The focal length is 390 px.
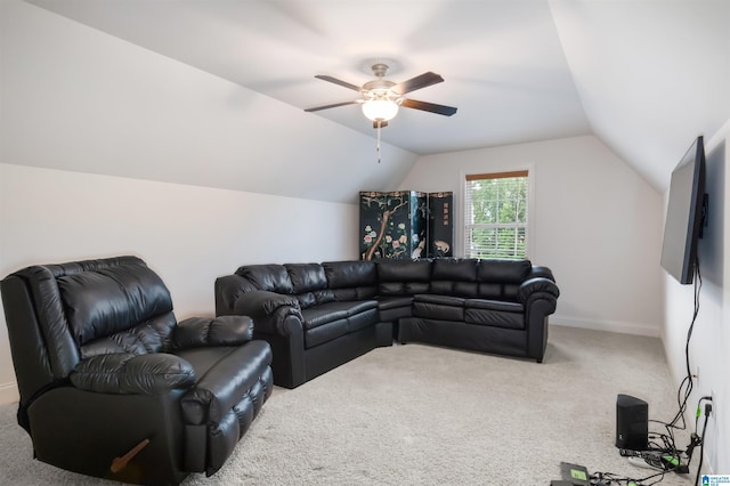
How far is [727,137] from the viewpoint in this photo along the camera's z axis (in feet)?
5.60

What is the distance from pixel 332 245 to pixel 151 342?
11.7 feet

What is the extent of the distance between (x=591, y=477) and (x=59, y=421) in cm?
274

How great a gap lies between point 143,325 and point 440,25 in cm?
272

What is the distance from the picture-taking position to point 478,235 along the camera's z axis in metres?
6.17

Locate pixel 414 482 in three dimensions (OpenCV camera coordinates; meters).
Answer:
(0.26, 1.25, 2.02)

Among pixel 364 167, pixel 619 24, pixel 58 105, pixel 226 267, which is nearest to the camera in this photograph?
pixel 619 24

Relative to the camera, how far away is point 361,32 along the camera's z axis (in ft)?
8.10

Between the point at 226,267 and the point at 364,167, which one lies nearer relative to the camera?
the point at 226,267

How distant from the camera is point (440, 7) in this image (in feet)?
7.13

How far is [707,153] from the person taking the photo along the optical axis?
6.81 feet

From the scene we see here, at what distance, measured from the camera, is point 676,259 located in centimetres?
217

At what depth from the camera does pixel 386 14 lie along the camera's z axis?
2248 millimetres

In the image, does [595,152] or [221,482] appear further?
[595,152]

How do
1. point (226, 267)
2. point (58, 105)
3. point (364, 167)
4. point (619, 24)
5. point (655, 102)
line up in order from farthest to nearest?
1. point (364, 167)
2. point (226, 267)
3. point (58, 105)
4. point (655, 102)
5. point (619, 24)

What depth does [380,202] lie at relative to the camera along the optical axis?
6047mm

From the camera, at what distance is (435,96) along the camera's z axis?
364cm

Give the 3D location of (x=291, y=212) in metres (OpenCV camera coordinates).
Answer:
(-0.99, -0.41, 5.20)

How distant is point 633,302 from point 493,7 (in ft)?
14.5

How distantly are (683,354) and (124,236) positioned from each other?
4.66 meters

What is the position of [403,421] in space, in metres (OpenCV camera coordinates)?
(0.26, 1.22, 2.65)

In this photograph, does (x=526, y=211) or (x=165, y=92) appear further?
(x=526, y=211)

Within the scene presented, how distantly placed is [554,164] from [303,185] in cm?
350
